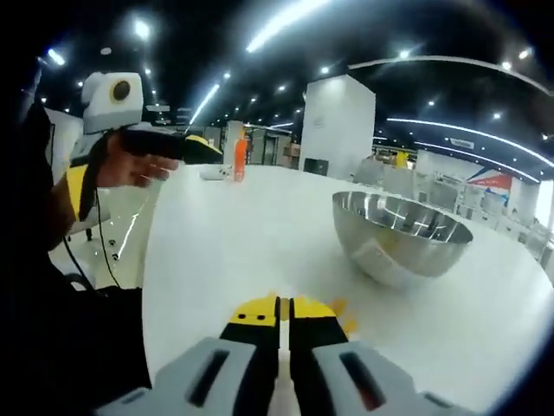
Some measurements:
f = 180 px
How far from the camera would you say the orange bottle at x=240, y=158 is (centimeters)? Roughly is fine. It's 77 centimeters away.
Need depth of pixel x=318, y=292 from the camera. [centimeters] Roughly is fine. Looks like 20 centimeters.
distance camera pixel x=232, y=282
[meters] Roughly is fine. About 0.20 meters from the camera.
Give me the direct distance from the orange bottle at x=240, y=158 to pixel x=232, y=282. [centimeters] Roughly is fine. Straight line: 67 centimeters.
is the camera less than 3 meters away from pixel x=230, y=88 no
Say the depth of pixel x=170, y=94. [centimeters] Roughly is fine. 381 centimeters.
